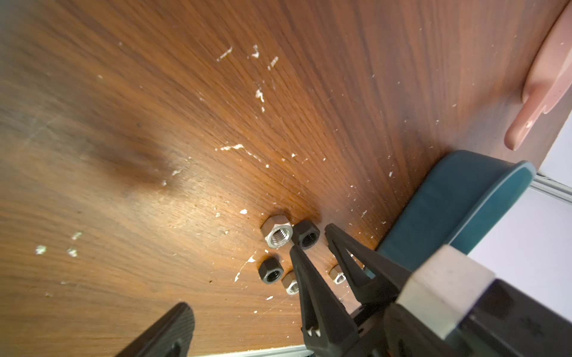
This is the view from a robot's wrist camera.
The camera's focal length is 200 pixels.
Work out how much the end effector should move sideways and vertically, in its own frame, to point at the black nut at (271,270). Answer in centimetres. left by 1.4 centimetres, down by 5.7 centimetres
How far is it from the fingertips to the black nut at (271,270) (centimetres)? 9.5 centimetres
